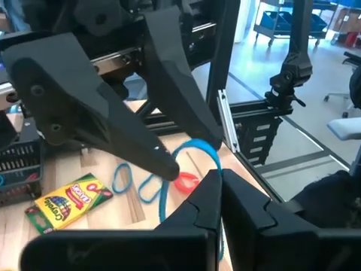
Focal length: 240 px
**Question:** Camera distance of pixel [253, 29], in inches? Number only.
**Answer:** 167.9

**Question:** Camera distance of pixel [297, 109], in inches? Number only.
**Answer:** 103.0

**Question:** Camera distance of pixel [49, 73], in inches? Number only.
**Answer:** 4.2

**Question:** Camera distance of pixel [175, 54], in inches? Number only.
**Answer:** 5.2

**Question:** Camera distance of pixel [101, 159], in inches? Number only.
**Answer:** 20.2

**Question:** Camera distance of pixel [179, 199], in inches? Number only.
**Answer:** 17.4

